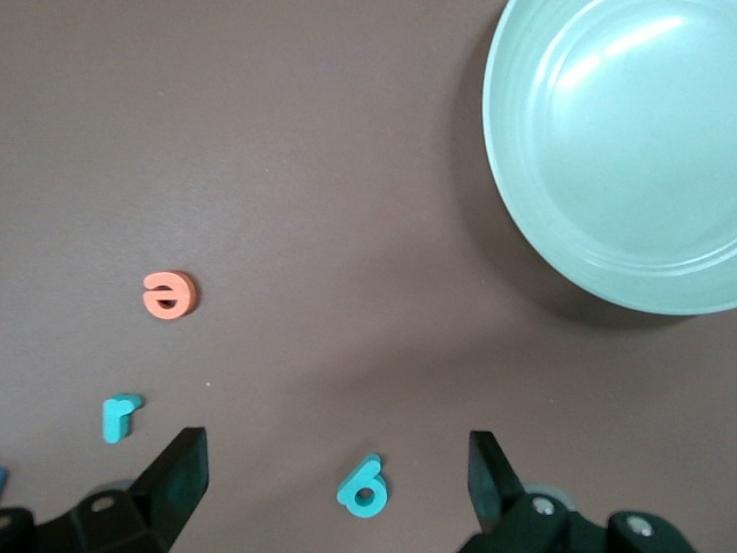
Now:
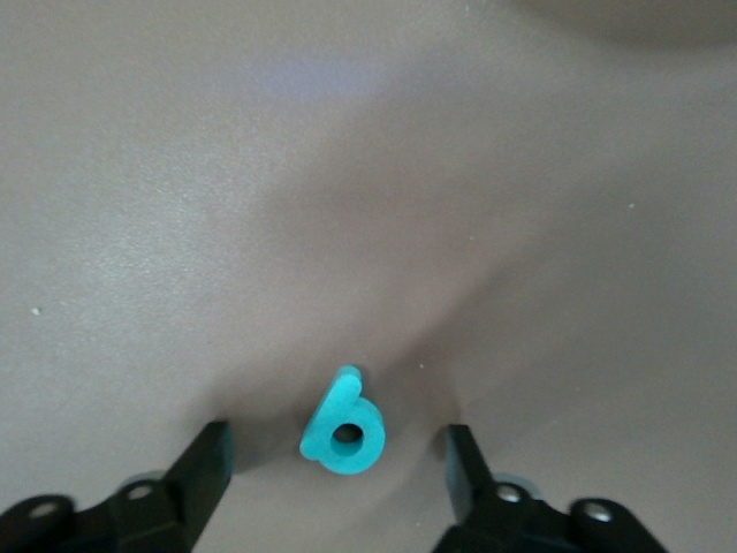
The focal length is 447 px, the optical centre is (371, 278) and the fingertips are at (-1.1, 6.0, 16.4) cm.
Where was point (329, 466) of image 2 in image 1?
[351, 510]
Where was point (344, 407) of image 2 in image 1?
[367, 478]
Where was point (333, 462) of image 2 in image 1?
[354, 508]
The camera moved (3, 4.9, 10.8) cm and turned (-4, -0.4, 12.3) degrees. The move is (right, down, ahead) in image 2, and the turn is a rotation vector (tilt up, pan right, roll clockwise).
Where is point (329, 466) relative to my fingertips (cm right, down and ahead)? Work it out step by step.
In image 1: (351, 510)
Lens distortion: small
Without the rotation = (351, 510) rotated by (4, 0.4, -12.3) degrees = (400, 471)
Parallax in x = 400 − 329 = 71 px
Pixels from centre = 400 − 371 = 29 px
Depth = (focal length × move right − pixels from centre × move ahead) ÷ parallax = (447 × 3 − 29 × 10.8) ÷ 71 = (1341 − 313.2) ÷ 71 = 1027.8 ÷ 71 = 14.5 cm
Right of the camera = (x − centre x) × depth ÷ focal length = (329 − 371) × 14.5 ÷ 447 = -1.4 cm
Down from the camera = (y − centre y) × depth ÷ focal length = (466 − 278) × 14.5 ÷ 447 = 6.1 cm
Offset = (right, down, depth) − fingertips = (-1.4, 6.1, 14.5) − (-1.1, 6.0, 16.4) = (-0.3, 0.1, -1.9) cm
Between the fingers? yes
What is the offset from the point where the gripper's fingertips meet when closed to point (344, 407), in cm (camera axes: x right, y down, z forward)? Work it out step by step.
In image 1: (367, 478)
Lens distortion: small
Without the rotation = (367, 478) rotated by (4, 0.4, -12.3) degrees = (408, 438)
Parallax in x = 408 − 344 = 64 px
Pixels from centre = 408 − 371 = 37 px
Depth = (focal length × move right − pixels from centre × move ahead) ÷ parallax = (447 × 3 − 37 × 10.8) ÷ 64 = (1341 − 399.6) ÷ 64 = 941.4 ÷ 64 = 14.7 cm
Right of the camera = (x − centre x) × depth ÷ focal length = (344 − 371) × 14.7 ÷ 447 = -0.9 cm
Down from the camera = (y − centre y) × depth ÷ focal length = (407 − 278) × 14.7 ÷ 447 = 4.2 cm
Offset = (right, down, depth) − fingertips = (-0.9, 4.2, 14.7) − (-1.1, 6.0, 16.4) = (0.2, -1.8, -1.7) cm
Between the fingers? no
